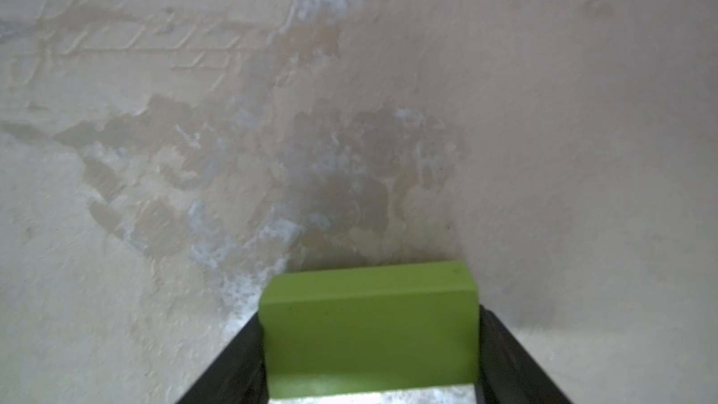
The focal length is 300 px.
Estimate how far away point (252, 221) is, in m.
0.10
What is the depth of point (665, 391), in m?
0.10
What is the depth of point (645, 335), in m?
0.10
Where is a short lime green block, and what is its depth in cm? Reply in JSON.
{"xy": [368, 328], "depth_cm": 8.3}
